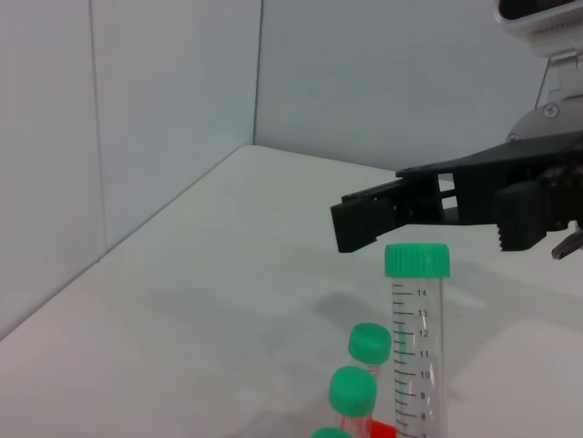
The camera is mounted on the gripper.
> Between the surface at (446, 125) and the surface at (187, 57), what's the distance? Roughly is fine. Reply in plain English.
A straight line from the surface at (446, 125) to the surface at (187, 57) would be 0.36 m long.
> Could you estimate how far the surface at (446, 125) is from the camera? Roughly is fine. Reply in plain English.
The camera's distance to the surface at (446, 125) comes out to 0.75 m.
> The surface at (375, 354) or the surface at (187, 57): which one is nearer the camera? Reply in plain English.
Between the surface at (187, 57) and the surface at (375, 354), the nearer to the camera turns out to be the surface at (375, 354).
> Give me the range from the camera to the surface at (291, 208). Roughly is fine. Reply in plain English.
The surface at (291, 208) sits 0.65 m from the camera.
